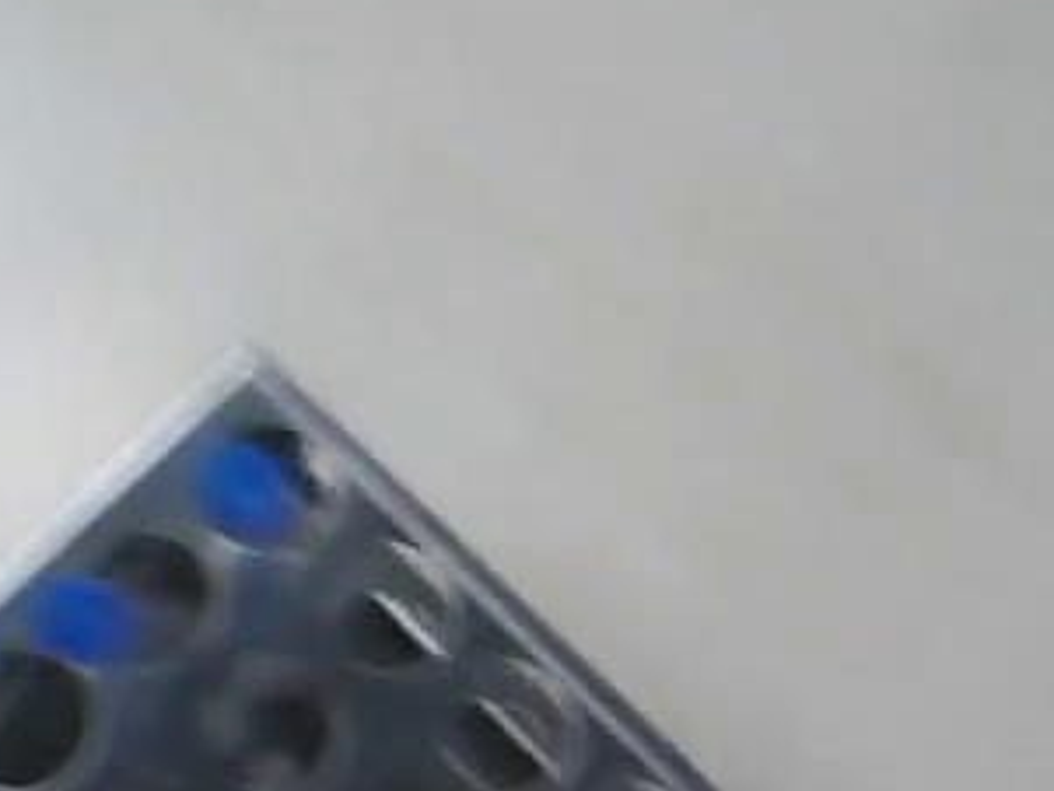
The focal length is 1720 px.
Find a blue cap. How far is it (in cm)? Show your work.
Position in the image: (246, 488)
Edge pixels: (198, 466), (302, 517)
Apparent size = sqrt((302 - 198)^2 + (517 - 466)^2) = 116 px
Real size: about 1.8 cm
Distance from the camera = focal length * real size / apparent size = 1720 * 1.8 / 116 = 26.7 cm
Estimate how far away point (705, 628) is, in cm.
35.3
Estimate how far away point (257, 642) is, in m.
0.263
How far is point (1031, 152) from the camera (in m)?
0.380
